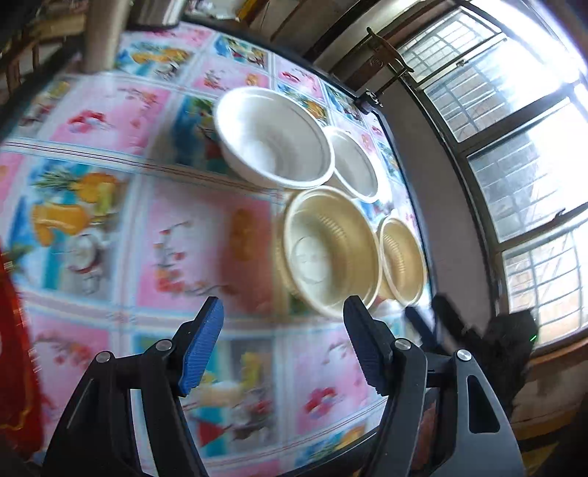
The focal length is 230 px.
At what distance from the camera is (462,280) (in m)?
0.895

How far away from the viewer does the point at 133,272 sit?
0.512ft

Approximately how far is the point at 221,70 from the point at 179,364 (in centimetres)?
41.1

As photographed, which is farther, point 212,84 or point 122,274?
point 212,84

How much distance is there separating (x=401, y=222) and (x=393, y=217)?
0.093ft

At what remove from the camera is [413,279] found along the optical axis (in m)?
0.336

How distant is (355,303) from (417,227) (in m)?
0.480

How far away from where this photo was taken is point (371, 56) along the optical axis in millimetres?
1121

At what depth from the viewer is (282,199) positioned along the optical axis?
0.267 metres

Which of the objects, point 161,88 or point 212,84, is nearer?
point 161,88

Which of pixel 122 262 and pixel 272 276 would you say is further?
pixel 272 276

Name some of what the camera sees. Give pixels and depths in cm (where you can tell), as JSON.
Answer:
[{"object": "picture-print tablecloth", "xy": [176, 235], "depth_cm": 18.8}, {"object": "smaller white bowl", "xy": [355, 165], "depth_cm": 35.2}, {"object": "window wall", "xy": [515, 165]}, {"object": "large cream bowl", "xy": [329, 251], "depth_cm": 28.3}, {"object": "large white bowl", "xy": [274, 147], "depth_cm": 28.8}, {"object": "small cream bowl", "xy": [402, 261], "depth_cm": 36.0}]

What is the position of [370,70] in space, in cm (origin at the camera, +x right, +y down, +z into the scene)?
(64.1, -123.2, 120.1)

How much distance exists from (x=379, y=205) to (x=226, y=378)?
38.0 centimetres

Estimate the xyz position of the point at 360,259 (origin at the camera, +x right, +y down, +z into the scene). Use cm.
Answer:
(9.9, 2.4, 27.4)

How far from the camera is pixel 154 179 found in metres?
0.189

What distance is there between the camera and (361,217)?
0.884ft

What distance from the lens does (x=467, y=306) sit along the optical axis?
2.779 ft
